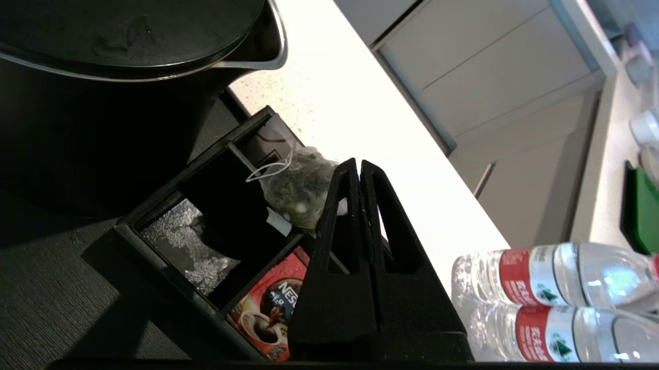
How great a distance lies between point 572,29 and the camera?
1363 mm

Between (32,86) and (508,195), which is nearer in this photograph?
(32,86)

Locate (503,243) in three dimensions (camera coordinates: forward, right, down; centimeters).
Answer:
(51.0, 26.7, 8.5)

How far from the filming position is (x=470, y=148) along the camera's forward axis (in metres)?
1.76

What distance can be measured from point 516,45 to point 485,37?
0.504 ft

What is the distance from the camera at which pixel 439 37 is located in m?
1.79

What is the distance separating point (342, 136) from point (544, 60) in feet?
5.00

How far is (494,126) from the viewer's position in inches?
69.37

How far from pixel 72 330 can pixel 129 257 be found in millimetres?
55

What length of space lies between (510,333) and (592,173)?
714 mm

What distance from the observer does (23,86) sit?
104 mm

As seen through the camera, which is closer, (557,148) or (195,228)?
(195,228)

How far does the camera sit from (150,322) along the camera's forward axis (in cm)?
24.1

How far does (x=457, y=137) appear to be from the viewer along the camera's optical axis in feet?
6.44

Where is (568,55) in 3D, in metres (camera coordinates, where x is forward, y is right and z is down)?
(1.411, 1.016, -0.564)

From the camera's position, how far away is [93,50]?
100mm

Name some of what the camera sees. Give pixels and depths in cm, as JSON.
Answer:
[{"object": "tea bag", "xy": [295, 186], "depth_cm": 21.2}, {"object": "red packet", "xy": [268, 303], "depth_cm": 25.4}]

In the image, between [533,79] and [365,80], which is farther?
[533,79]
